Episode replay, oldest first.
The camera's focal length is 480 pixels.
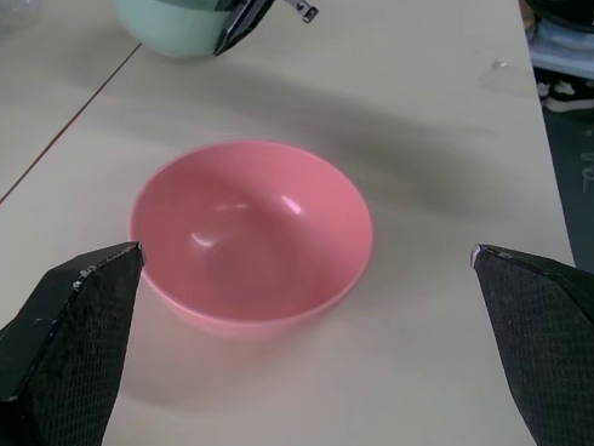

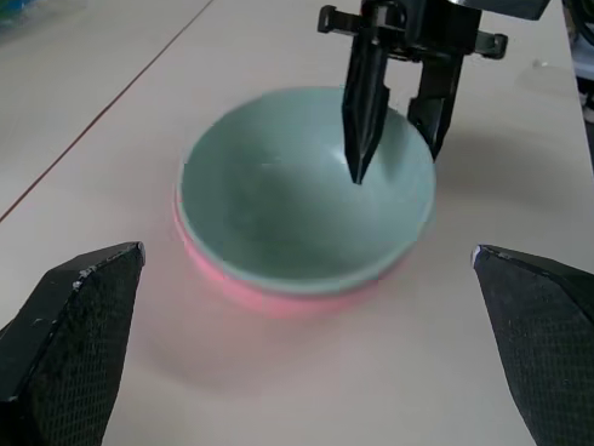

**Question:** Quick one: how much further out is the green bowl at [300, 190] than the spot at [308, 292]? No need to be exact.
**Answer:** The depth offset of the green bowl at [300, 190] relative to the spot at [308, 292] is 73 mm.

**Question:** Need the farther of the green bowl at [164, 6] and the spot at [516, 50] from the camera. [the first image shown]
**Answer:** Of the green bowl at [164, 6] and the spot at [516, 50], the more remote from the camera is the spot at [516, 50].

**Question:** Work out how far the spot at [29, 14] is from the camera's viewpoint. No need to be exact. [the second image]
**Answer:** The photo places the spot at [29, 14] at a depth of 419 mm.

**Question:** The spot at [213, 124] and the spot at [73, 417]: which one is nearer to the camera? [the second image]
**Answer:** In the comparison between the spot at [213, 124] and the spot at [73, 417], the closer to the camera is the spot at [73, 417].

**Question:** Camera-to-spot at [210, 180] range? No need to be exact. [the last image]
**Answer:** Measured from the camera, the spot at [210, 180] is 253 mm away.

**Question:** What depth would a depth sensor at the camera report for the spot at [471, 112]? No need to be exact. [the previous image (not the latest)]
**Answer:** The range from the camera to the spot at [471, 112] is 425 mm.

